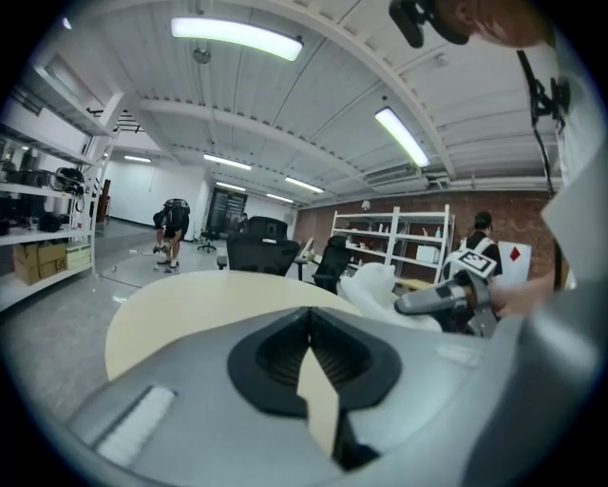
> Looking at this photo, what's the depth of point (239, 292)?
Depth: 0.542 metres.
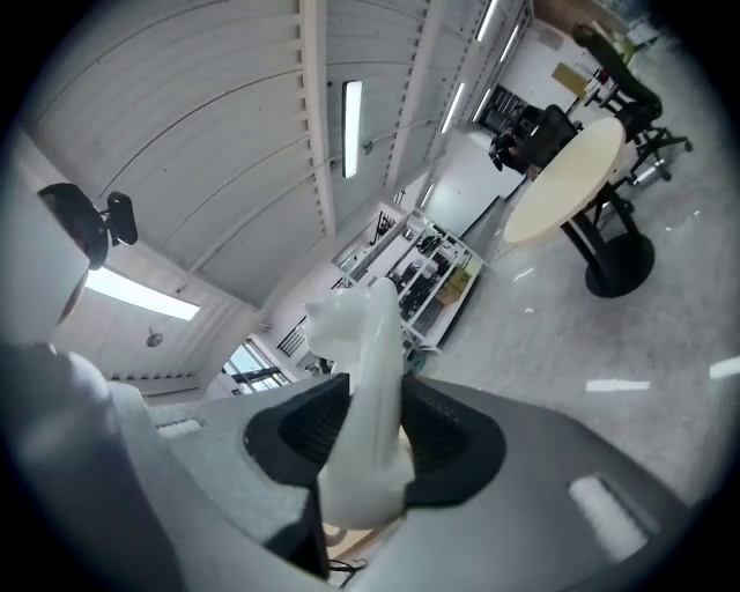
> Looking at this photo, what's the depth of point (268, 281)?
Depth: 2.298 metres.
